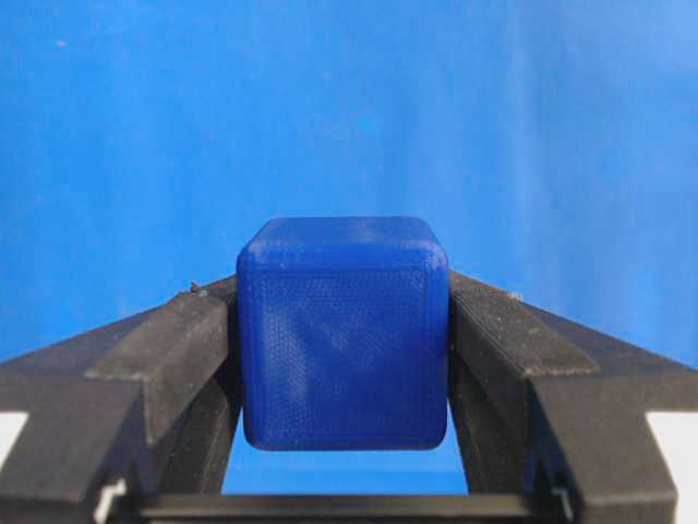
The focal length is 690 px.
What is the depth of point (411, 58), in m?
0.38
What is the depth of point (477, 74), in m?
0.38
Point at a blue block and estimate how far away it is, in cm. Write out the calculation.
Position in the image: (343, 297)
Edges: (241, 333), (446, 333)
Size in the image = 446 - 241 = 205 px
Actual size ≈ 3.8 cm
Distance = focal length * actual size / size in the image = 690 * 3.8 / 205 = 12.8 cm
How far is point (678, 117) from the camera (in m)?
0.38
